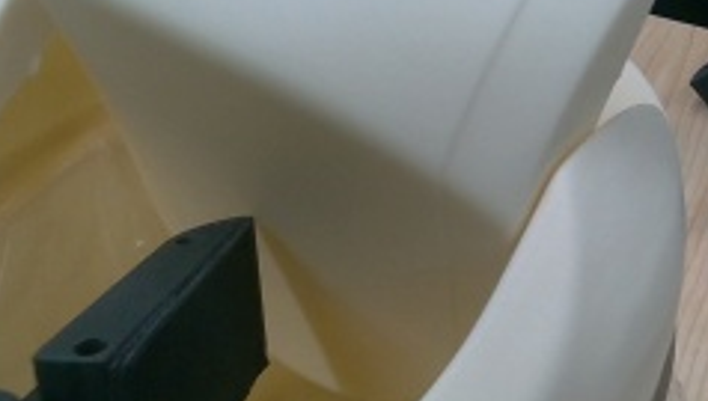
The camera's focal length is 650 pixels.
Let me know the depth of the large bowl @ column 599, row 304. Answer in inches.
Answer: 2.8
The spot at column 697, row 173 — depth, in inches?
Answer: 12.0
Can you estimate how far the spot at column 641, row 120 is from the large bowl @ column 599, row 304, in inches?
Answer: 1.0
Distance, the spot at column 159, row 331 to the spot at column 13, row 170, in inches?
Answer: 2.6
